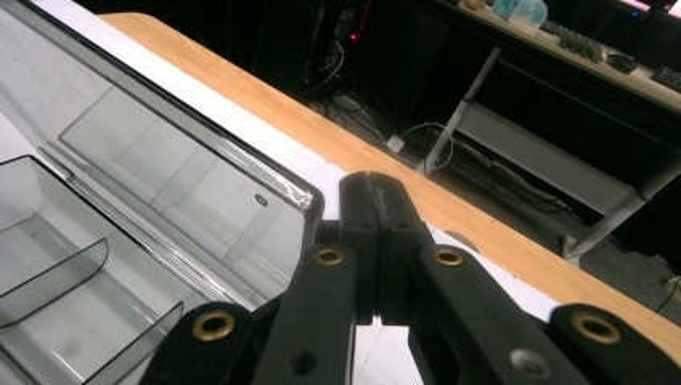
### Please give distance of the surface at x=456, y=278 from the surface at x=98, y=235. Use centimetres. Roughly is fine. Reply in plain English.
The surface at x=456, y=278 and the surface at x=98, y=235 are 21 cm apart.

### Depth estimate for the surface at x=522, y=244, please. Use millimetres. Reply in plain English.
The surface at x=522, y=244 appears at a camera distance of 372 mm.

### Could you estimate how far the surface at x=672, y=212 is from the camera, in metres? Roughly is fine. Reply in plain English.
Measured from the camera, the surface at x=672, y=212 is 1.42 m away.

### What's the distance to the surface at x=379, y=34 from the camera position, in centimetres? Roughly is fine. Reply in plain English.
Measured from the camera, the surface at x=379, y=34 is 170 cm away.

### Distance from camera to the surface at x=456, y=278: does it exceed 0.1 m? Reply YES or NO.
NO.

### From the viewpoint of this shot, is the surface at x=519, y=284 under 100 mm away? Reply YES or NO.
NO.

